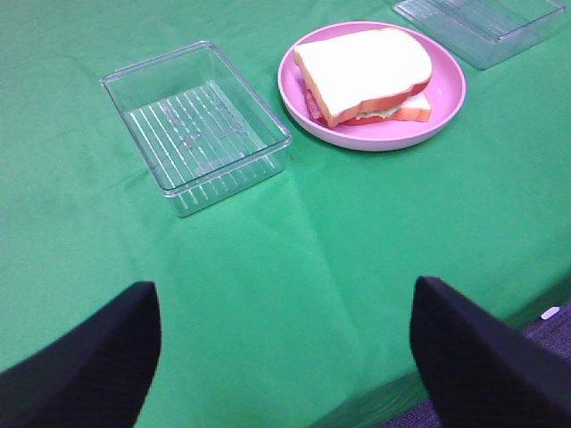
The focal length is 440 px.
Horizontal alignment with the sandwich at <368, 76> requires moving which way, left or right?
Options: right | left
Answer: right
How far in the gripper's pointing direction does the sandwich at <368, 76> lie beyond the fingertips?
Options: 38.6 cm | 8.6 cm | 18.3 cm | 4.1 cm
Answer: 38.6 cm
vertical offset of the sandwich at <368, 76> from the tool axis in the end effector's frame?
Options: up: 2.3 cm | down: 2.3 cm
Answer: up: 2.3 cm
